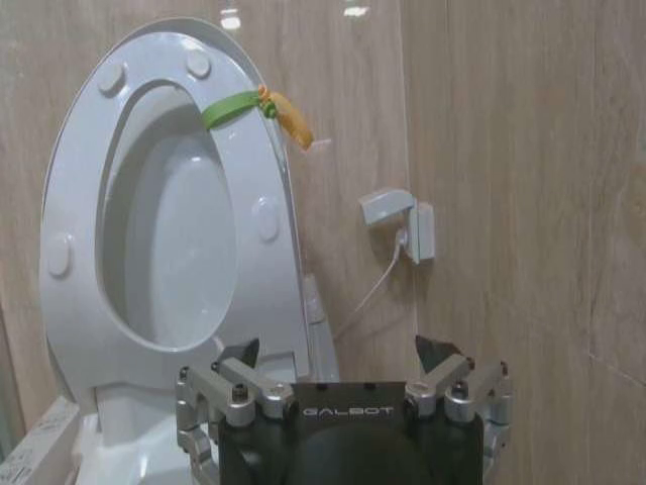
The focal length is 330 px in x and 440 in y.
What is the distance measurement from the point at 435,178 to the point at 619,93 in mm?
399

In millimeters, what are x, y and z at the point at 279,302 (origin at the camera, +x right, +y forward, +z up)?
(-62, 455, -60)

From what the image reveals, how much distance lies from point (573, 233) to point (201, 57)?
1.723 ft

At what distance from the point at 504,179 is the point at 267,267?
0.356 meters

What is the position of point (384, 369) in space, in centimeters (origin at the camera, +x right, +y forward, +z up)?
(15.8, 84.1, -24.1)

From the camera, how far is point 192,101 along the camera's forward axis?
0.539 meters

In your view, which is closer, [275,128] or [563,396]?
[563,396]

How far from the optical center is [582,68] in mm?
330

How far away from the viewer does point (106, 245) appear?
503 mm

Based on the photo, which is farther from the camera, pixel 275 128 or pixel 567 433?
pixel 275 128

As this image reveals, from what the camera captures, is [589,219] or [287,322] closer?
[589,219]

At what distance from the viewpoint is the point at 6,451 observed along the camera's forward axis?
0.798 meters

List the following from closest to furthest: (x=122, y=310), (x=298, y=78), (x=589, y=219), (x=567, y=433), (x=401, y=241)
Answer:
(x=589, y=219), (x=567, y=433), (x=122, y=310), (x=401, y=241), (x=298, y=78)

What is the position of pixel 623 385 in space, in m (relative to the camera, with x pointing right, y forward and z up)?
(0.291, 0.308, -0.102)

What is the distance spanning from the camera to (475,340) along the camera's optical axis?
22.53 inches

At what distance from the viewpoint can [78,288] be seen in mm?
464

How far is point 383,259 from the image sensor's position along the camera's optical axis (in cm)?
83.4

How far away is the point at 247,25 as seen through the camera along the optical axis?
81.1cm

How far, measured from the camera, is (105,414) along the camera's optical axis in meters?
0.521

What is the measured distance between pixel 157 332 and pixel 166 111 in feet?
0.908

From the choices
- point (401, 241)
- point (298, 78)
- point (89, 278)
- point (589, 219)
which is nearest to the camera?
point (589, 219)

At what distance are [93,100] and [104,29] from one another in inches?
16.93

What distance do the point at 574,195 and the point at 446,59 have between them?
0.352m
